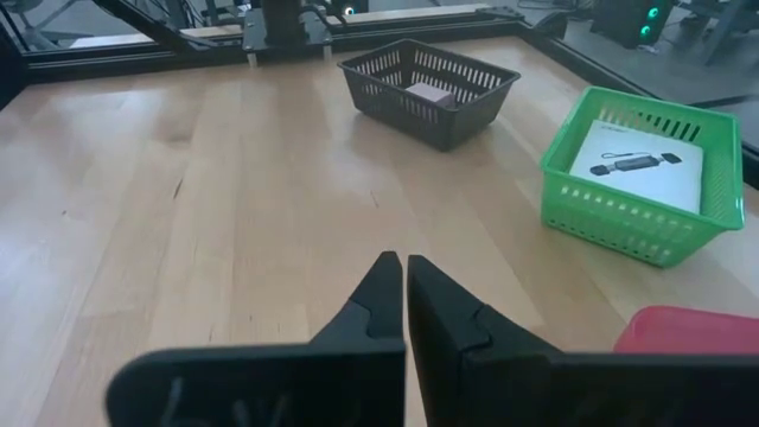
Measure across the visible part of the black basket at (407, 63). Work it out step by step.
Actual size ≈ 16.2 cm
Opposite edges: (343, 69), (495, 116)
Apparent size = √((495 − 343)² + (116 − 69)²) = 159 px
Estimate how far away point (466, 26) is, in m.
0.605
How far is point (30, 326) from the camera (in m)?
0.236
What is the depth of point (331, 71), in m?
0.528
